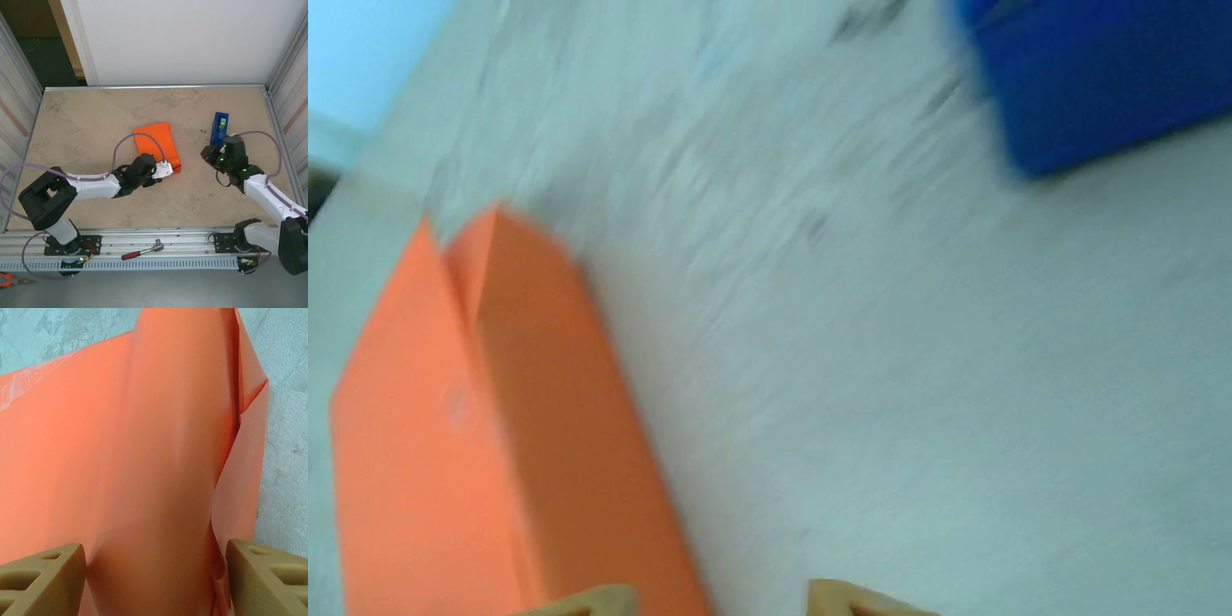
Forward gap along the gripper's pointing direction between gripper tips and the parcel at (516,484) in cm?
10.1 centimeters
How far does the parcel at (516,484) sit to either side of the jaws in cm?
left: 6.9 centimeters
